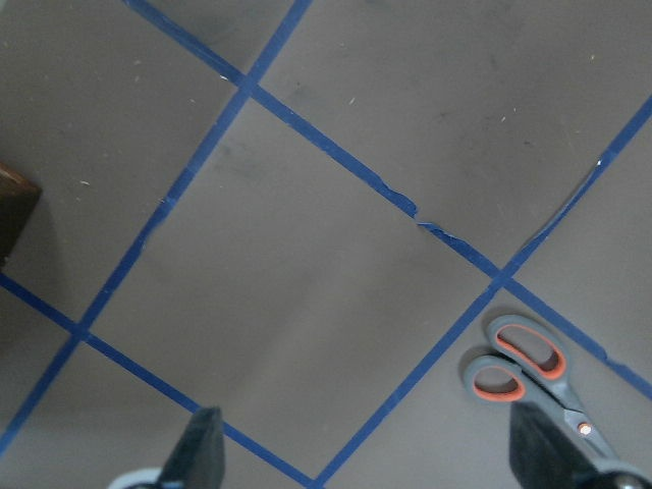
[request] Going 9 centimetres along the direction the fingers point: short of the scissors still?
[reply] Yep.
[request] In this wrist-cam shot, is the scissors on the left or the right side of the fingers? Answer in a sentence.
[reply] Measured against the claw, the scissors lies right.
